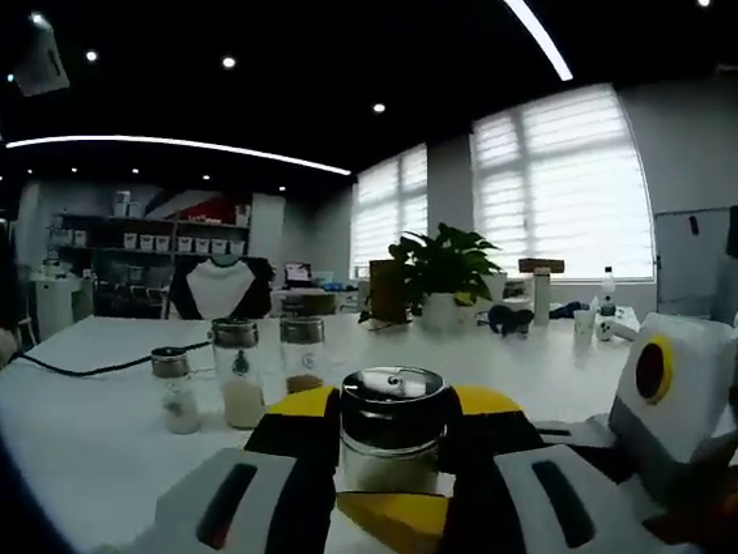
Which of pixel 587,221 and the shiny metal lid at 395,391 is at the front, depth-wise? Looking at pixel 587,221 and the shiny metal lid at 395,391, what sits nearer the lens is the shiny metal lid at 395,391.
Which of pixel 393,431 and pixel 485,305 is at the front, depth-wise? Looking at pixel 393,431 and pixel 485,305, what sits nearer the lens is pixel 393,431.
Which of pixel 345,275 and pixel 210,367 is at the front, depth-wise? Looking at pixel 345,275 and pixel 210,367, what sits nearer the lens is pixel 210,367.
